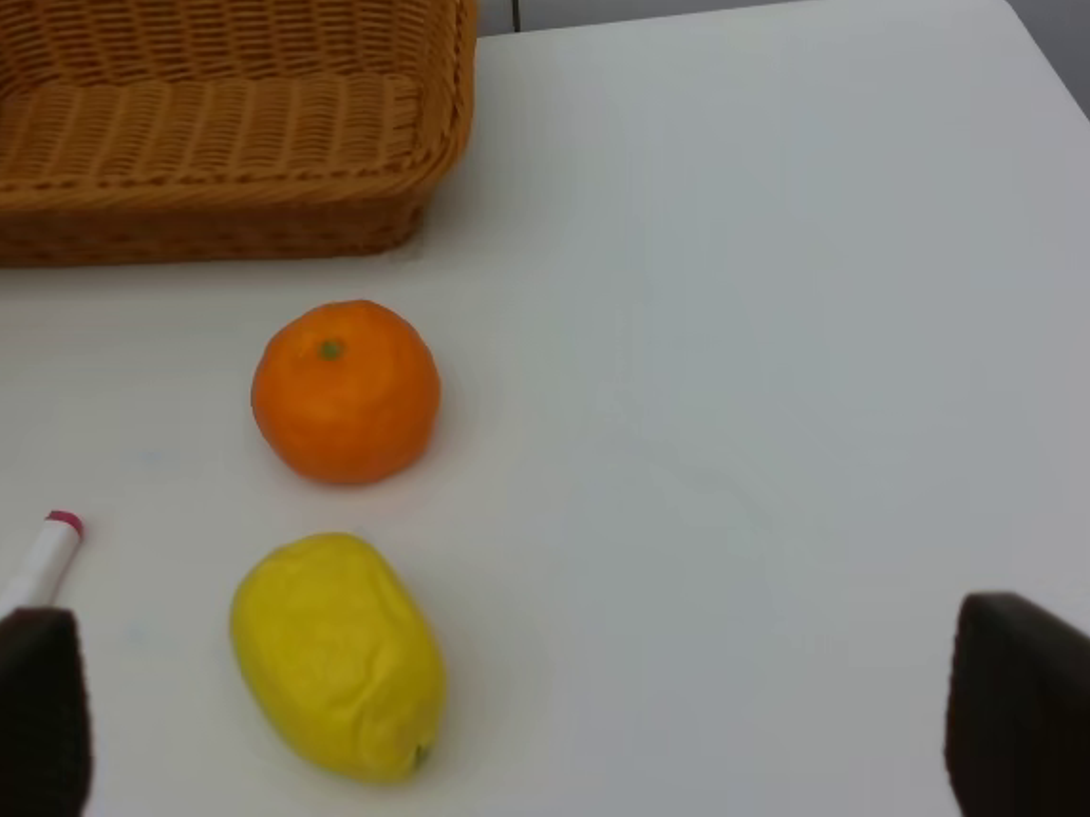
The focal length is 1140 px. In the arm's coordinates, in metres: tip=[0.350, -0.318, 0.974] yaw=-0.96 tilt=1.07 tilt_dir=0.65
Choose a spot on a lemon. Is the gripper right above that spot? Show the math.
Lemon: pixel (337, 652)
Where the gripper would land: below the picture
Offset right in the picture ≈ -0.063 m
Offset up in the picture ≈ 0.099 m
Picture right, in the arm's axes = (cos(yaw), sin(yaw)) = (cos(-0.96), sin(-0.96)) = (0.574, -0.819)
Picture up, in the arm's axes = (-sin(yaw), cos(yaw)) = (0.819, 0.574)
Move = offset right × picture right + offset up × picture up = -0.063 × (0.574, -0.819) + 0.099 × (0.819, 0.574) = (0.045, 0.108) m
New position = tip + move = (0.350, -0.318) + (0.045, 0.108) = (0.395, -0.210) m
Distance to move = √(0.045² + 0.108²) = 0.117 m
Lined up (within 0.02 m)? 0.117 ≥ 0.02, so no
